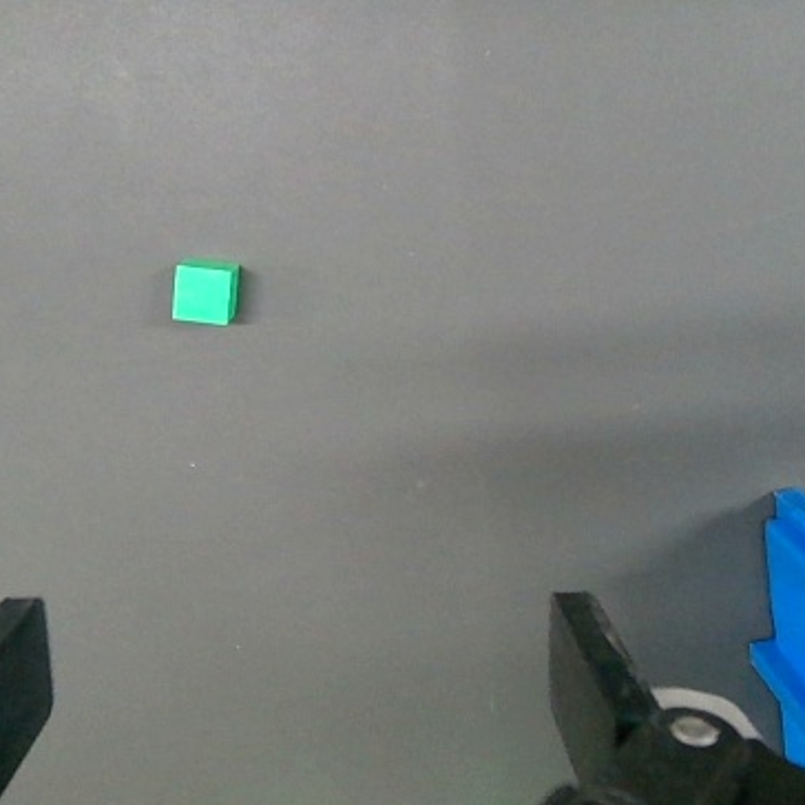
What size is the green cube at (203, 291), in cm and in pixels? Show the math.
Real size ≈ 4.3 cm
Edges: (173, 289), (237, 294)
Size in pixels = √((237 - 173)² + (294 - 289)²) = 64 px
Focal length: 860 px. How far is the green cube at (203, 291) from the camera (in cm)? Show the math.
Depth = focal length · real size / size in pixels = 860 · 4.3 / 64 = 57.8 cm
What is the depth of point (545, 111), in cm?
55.1
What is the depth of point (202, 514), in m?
0.610
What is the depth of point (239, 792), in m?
0.656
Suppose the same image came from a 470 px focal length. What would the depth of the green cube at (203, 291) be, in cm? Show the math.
Depth = focal length · real size / size in pixels = 470 · 4.3 / 64 = 31.6 cm
